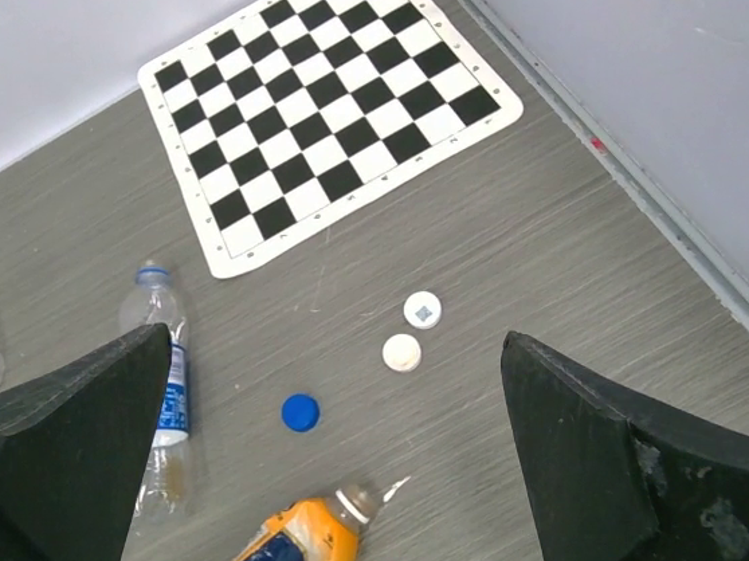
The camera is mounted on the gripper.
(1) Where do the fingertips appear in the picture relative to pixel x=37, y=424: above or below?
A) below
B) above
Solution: B)
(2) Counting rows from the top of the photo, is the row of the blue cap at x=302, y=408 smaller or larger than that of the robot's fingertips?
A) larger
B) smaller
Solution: A)
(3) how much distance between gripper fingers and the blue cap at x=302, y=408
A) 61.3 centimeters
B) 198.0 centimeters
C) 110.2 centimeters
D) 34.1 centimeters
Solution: D)
